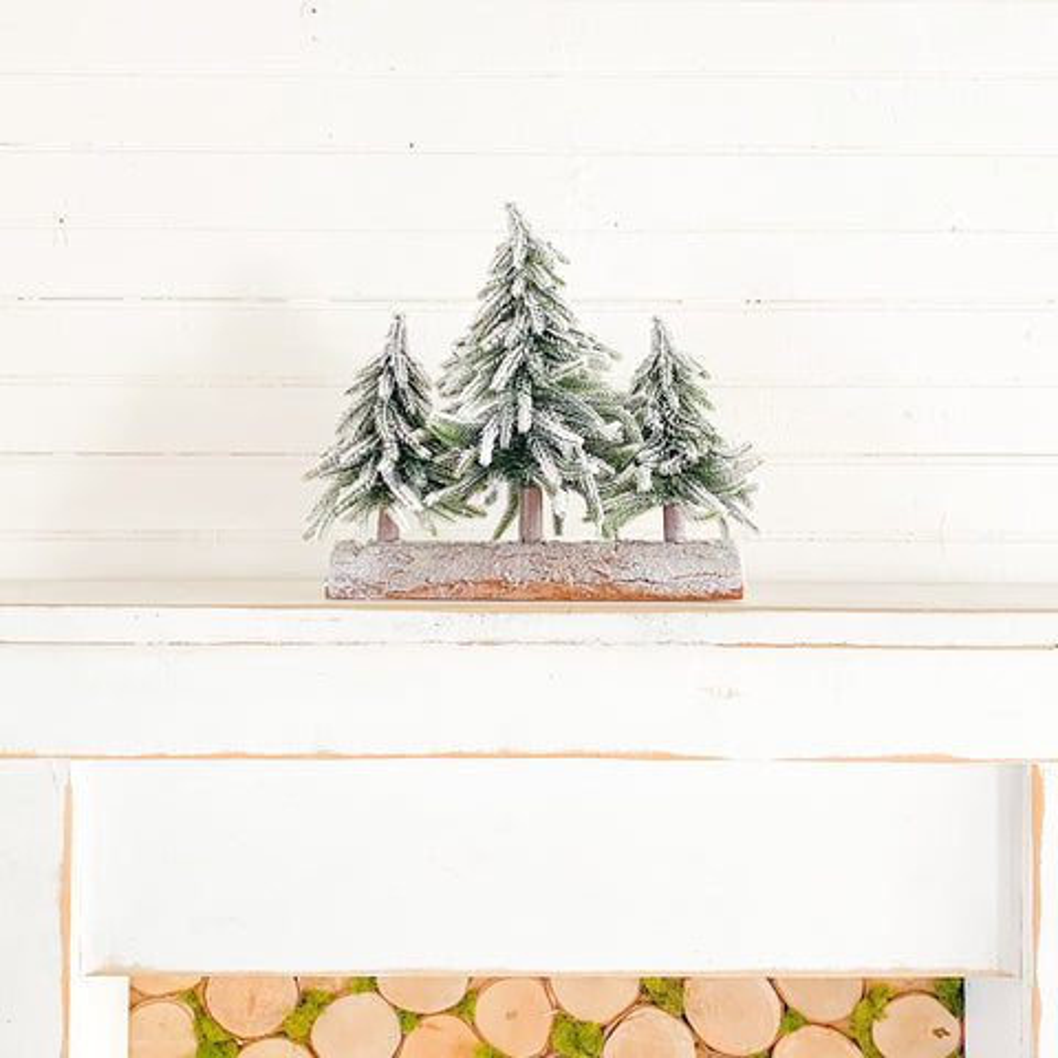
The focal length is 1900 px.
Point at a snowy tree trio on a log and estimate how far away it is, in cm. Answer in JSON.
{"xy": [532, 422], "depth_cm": 154.1}
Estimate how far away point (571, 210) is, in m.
1.846
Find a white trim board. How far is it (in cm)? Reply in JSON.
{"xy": [549, 867], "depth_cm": 154.8}
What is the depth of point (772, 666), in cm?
149.3
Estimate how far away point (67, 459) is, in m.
1.842
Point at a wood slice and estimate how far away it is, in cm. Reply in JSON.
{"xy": [250, 1003], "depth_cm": 182.9}
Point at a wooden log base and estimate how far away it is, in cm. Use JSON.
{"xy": [534, 571], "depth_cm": 154.7}
